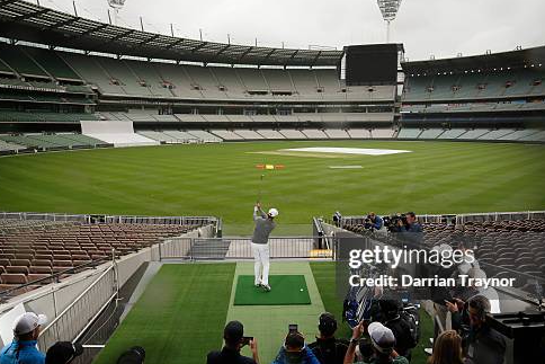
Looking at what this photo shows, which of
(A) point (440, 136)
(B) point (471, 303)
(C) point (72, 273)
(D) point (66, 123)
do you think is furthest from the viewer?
(A) point (440, 136)

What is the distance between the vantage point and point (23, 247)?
10572 millimetres

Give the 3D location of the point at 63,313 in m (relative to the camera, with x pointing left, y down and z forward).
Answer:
(3.32, 2.10, 6.04)

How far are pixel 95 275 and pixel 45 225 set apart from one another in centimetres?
1032

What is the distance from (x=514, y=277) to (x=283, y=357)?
441 cm

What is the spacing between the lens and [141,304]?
8.01 m

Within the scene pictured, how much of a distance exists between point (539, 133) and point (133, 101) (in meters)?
77.1

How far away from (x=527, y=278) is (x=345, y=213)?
1483cm

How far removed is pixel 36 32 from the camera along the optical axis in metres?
63.1

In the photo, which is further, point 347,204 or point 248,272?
point 347,204

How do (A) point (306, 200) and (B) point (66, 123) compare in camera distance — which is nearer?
(A) point (306, 200)

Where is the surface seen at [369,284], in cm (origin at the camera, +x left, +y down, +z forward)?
(-144, 151, 560)

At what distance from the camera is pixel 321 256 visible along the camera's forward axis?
11.9 meters

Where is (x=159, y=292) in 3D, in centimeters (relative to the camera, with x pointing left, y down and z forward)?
(258, 252, 866)

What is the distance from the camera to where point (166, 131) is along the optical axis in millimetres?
79219

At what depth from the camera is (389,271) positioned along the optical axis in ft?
19.2

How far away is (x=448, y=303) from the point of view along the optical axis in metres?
4.63

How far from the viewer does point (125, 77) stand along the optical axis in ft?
264

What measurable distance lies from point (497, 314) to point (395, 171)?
105 ft

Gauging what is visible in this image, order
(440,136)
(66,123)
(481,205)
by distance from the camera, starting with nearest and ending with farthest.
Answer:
(481,205), (66,123), (440,136)

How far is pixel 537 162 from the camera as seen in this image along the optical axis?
38782 millimetres

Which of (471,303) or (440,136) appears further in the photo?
(440,136)

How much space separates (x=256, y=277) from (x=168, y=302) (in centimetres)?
210
